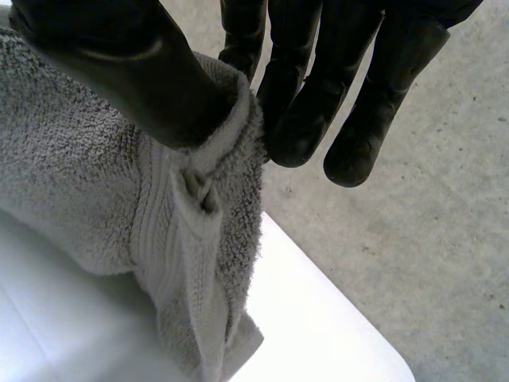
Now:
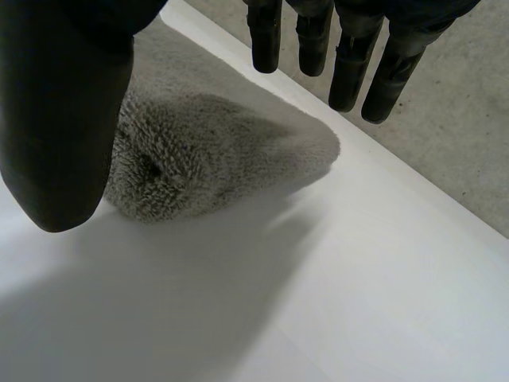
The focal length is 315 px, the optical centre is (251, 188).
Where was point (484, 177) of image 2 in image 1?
[346, 258]
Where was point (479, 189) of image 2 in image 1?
[342, 268]
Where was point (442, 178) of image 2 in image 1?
[317, 255]
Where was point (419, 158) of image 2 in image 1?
[301, 237]
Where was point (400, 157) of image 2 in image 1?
[287, 233]
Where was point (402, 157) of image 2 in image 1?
[289, 233]
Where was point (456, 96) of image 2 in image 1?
[329, 192]
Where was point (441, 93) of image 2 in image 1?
[318, 188]
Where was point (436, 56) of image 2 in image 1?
[316, 159]
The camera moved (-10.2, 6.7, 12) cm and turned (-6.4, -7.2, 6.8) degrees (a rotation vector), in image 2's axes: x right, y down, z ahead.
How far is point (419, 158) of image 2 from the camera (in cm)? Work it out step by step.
In image 1: (301, 237)
Lens distortion: small
Without the rotation = (301, 237) rotated by (6.4, 7.2, -6.8) degrees = (345, 194)
Disparity in x = 345 - 419 = -74 px
Pixels from centre = 345 - 251 = 94 px
Depth = (focal length · move right - pixels from centre · move ahead) / disparity = (315 · (-10.2) - 94 · 12) / (-74) = (-3213 - 1128) / (-74) = -4341 / (-74) = 58.7 cm
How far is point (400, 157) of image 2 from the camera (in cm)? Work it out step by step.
In image 1: (287, 233)
Lens distortion: small
Without the rotation = (287, 233) rotated by (6.4, 7.2, -6.8) degrees = (330, 191)
Disparity in x = 330 - 400 = -70 px
Pixels from centre = 330 - 251 = 79 px
Depth = (focal length · move right - pixels from centre · move ahead) / disparity = (315 · (-10.2) - 79 · 12) / (-70) = (-3213 - 948) / (-70) = -4161 / (-70) = 59.4 cm
